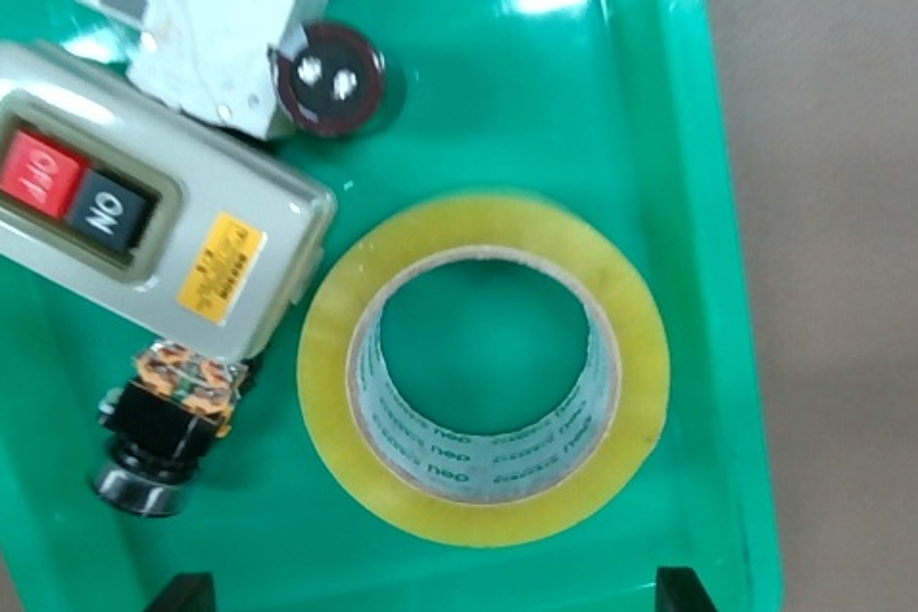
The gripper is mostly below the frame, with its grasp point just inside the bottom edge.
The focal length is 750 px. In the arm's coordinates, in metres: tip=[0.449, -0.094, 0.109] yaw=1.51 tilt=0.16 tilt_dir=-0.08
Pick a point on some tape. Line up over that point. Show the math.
Tape: at (456, 488)
Where the gripper would land: (459, 393)
Offset right in the image: about 0.000 m
Offset up in the image: about -0.017 m
Image right, in the arm's axes = (cos(yaw), sin(yaw)) = (cos(1.51), sin(1.51)) = (0.061, 0.998)
Image up, in the arm's axes = (-sin(yaw), cos(yaw)) = (-0.998, 0.061)
Move = offset right * image right + offset up * image up = 0.000 * (0.061, 0.998) + (-0.017) * (-0.998, 0.061) = (0.017, -0.001) m
New position = tip + move = (0.449, -0.094) + (0.017, -0.001) = (0.466, -0.095) m
Distance to move = sqrt(0.017^2 + (-0.001)^2) = 0.017 m
Lined up already (within 0.02 m)? 0.017 < 0.02, so yes
